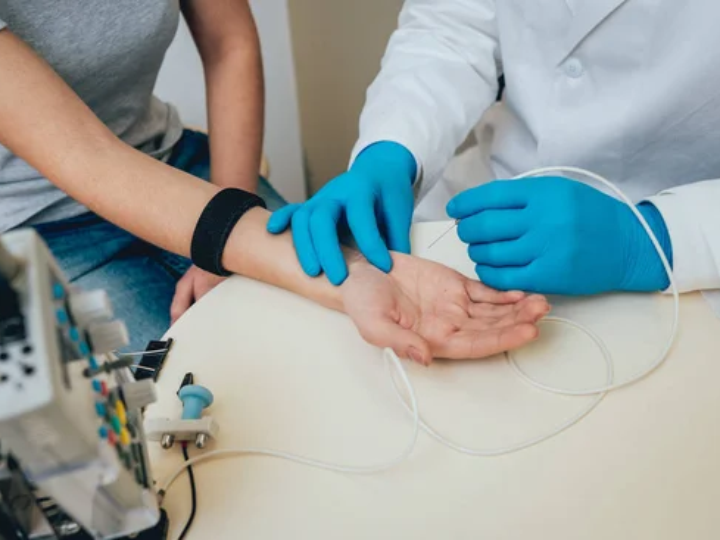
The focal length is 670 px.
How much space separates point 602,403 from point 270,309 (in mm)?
352

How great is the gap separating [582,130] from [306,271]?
15.9 inches

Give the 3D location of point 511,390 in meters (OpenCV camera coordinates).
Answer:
(0.14, 0.11, 0.64)

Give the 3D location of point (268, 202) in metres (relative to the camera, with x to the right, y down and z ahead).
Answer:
(-0.17, -0.12, 1.22)

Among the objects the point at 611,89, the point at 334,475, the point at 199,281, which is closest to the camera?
the point at 334,475

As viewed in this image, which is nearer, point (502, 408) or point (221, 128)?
point (502, 408)

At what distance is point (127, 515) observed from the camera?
19.0 inches

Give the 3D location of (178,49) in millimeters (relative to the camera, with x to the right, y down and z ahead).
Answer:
(-425, -518, 1576)

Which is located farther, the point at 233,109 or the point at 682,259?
the point at 233,109

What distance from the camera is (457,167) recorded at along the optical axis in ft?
3.71

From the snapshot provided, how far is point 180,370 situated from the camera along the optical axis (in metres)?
0.68

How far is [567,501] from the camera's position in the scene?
547mm

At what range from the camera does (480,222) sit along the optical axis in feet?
2.37

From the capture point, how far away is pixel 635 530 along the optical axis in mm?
527

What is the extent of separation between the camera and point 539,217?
0.70m

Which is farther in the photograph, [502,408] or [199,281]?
[199,281]

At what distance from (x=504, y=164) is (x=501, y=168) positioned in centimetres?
2

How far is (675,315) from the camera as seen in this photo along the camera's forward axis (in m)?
0.69

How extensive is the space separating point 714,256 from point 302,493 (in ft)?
1.52

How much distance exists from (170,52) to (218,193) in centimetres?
89

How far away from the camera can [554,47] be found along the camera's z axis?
863 millimetres

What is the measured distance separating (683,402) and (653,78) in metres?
0.40

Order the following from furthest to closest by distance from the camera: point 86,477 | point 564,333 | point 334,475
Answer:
point 564,333, point 334,475, point 86,477
